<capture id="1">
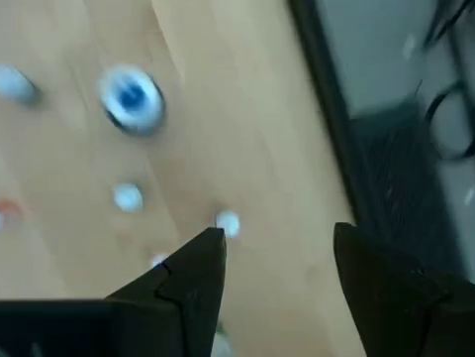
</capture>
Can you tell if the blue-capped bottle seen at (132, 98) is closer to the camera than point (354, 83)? Yes
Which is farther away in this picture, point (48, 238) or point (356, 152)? Point (356, 152)
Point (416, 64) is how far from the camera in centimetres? 34.3 centimetres
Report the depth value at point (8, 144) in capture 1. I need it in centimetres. 24.2 centimetres
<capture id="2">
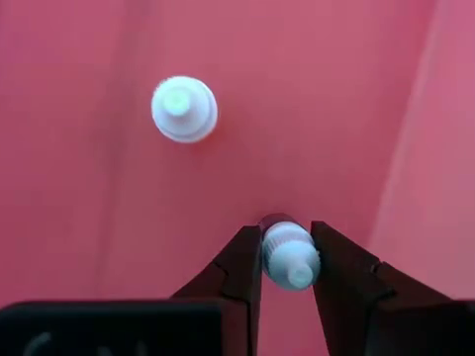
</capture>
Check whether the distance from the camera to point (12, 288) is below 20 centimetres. Yes
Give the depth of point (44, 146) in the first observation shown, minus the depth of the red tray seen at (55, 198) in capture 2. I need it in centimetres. 12.6 centimetres
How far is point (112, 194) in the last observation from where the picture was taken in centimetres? 12.4 centimetres
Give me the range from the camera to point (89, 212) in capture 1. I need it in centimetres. 25.8 centimetres
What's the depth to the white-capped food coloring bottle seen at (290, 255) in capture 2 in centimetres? 8.7 centimetres
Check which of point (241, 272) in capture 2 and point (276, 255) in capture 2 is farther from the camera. Point (276, 255) in capture 2
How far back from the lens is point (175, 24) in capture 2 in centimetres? 12.0 centimetres
